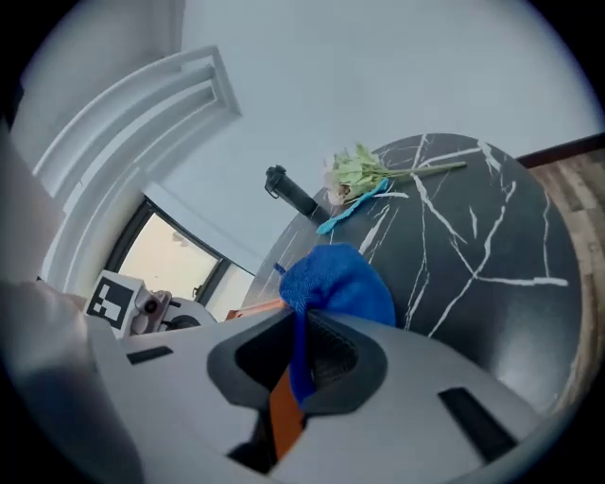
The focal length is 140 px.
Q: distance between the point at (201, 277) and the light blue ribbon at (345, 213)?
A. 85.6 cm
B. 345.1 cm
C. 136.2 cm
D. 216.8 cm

C. 136.2 cm

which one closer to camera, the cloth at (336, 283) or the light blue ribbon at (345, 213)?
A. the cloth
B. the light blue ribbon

A. the cloth

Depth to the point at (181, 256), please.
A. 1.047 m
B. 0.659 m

A. 1.047 m

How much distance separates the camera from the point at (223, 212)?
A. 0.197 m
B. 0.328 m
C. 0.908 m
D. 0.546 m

C. 0.908 m

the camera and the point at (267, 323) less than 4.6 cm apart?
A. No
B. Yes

A. No

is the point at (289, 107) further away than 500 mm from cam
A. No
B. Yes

B. Yes

